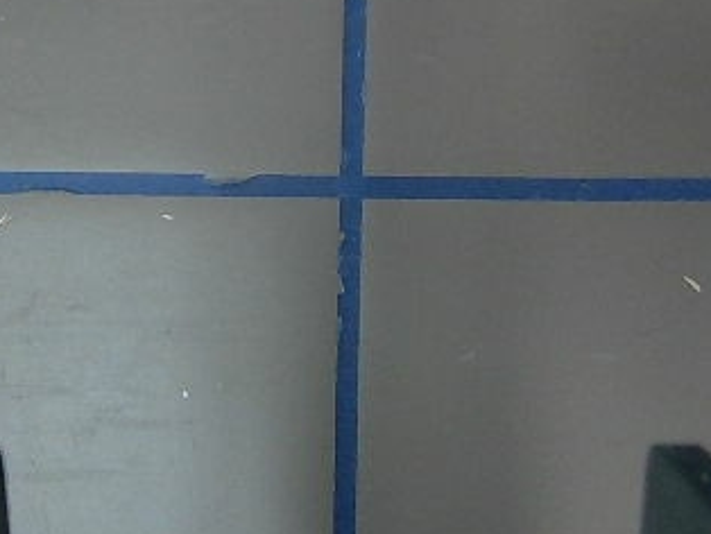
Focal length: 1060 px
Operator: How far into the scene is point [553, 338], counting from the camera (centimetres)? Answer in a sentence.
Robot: In this image, the depth of point [553, 338] is roughly 47.0 centimetres.
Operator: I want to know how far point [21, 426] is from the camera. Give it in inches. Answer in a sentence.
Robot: The camera sees point [21, 426] at a depth of 18.0 inches.
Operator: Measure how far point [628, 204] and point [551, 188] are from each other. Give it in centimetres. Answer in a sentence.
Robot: Measured in 3D, the distance from point [628, 204] to point [551, 188] is 3.4 centimetres.
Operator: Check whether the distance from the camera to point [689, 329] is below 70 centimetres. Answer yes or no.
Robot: Yes
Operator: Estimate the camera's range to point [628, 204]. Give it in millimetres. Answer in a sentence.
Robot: From where the picture was taken, point [628, 204] is about 468 millimetres away.
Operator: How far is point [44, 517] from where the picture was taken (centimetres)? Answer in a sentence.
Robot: Point [44, 517] lies at roughly 46.0 centimetres from the camera.
